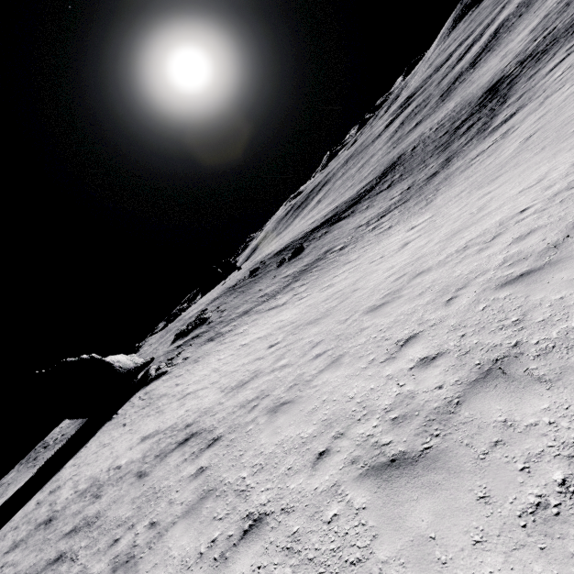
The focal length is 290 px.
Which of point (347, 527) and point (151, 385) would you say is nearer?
point (347, 527)

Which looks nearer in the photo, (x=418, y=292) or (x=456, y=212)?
(x=418, y=292)

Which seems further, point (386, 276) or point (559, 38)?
point (559, 38)

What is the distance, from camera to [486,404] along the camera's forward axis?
138 inches

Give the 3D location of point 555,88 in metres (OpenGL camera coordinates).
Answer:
(18.01, 13.33, -19.59)

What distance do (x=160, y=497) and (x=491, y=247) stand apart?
10312mm

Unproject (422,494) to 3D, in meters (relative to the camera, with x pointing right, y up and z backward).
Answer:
(1.43, -2.19, -3.08)

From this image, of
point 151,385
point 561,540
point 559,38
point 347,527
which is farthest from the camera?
point 559,38

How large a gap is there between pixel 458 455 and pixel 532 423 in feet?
2.64

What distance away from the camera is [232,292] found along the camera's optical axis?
40800 mm

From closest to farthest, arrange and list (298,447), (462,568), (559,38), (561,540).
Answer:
1. (561,540)
2. (462,568)
3. (298,447)
4. (559,38)

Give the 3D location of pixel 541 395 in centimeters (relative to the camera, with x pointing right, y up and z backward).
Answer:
(274, -117, -315)

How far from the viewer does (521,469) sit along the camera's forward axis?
2.68 meters

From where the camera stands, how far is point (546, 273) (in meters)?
4.93

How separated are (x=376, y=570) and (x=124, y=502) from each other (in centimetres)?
859

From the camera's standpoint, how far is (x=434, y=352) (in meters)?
5.06

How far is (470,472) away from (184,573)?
4.44 metres

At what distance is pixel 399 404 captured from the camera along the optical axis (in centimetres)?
450

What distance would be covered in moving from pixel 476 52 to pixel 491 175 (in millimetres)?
59358

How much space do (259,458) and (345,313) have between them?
635 centimetres

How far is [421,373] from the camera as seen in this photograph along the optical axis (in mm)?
4794

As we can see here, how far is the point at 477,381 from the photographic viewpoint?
153 inches

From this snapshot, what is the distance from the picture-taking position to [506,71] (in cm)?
3191
